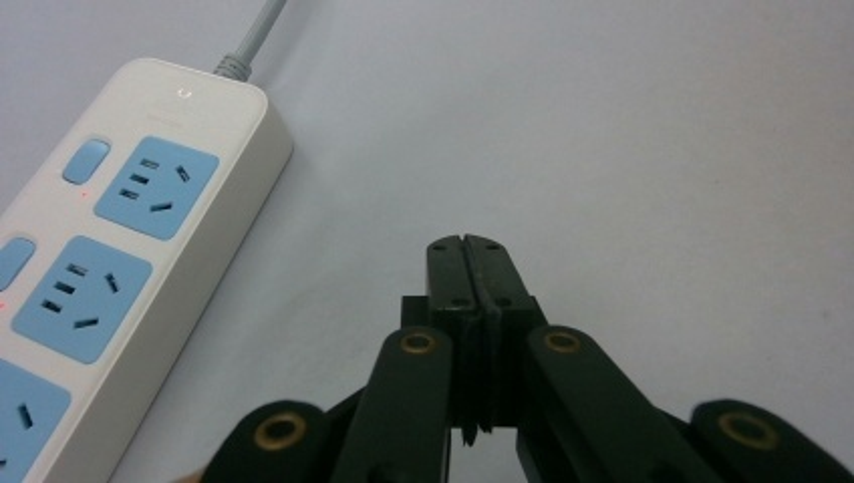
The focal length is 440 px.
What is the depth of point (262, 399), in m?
0.151
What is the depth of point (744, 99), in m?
0.185
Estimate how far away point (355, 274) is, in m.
0.165
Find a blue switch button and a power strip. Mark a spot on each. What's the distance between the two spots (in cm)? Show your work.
Blue switch button: pixel (89, 155), depth ≈ 15.9 cm
Power strip: pixel (125, 222), depth ≈ 14.7 cm
Difference in the image plane ≈ 3.3 cm
Depth difference = 15.9 - 14.7 = 1.2 cm
Distance = sqrt(difference in the image plane^2 + depth difference^2) = sqrt(3.3^2 + 1.2^2) = 3.5 cm
